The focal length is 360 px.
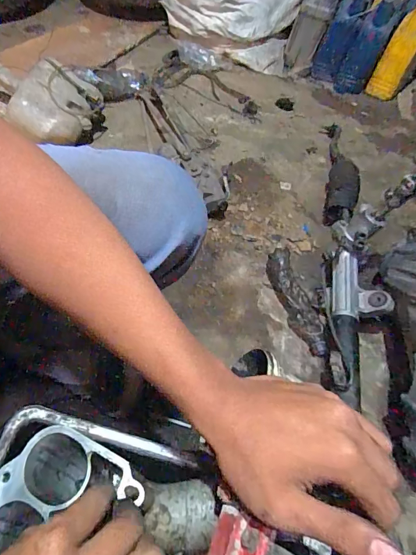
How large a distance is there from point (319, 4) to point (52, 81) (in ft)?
3.449

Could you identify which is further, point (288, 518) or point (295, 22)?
point (295, 22)

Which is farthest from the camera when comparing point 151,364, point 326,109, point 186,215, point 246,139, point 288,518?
point 326,109

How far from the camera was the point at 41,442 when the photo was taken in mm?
327

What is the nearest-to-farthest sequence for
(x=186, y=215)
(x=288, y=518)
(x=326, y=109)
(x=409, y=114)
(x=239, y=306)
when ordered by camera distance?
(x=288, y=518) < (x=186, y=215) < (x=239, y=306) < (x=326, y=109) < (x=409, y=114)

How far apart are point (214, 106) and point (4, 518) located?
1.200 m

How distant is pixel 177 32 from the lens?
1.257m

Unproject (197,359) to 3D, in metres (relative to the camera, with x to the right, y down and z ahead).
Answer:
(-0.011, 0.058, 0.279)

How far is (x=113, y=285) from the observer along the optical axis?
24.5 centimetres

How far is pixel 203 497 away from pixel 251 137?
1.046 m

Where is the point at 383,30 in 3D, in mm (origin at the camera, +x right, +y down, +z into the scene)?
(604, -882, 1305)

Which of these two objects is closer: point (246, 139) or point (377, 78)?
point (246, 139)

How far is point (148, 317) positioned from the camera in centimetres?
26.0

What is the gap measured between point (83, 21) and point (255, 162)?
35.96 inches

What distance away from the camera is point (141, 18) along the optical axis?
134.4 cm

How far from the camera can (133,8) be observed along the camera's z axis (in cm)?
131.8

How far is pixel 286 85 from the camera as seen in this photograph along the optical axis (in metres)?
1.379

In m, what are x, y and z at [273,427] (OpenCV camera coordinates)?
(0.039, 0.095, 0.259)

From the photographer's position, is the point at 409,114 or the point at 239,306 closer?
the point at 239,306

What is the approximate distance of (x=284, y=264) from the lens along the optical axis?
0.806 metres

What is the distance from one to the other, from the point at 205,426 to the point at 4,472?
7.47 inches

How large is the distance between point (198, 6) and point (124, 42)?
0.325m

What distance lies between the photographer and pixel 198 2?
114.9 centimetres
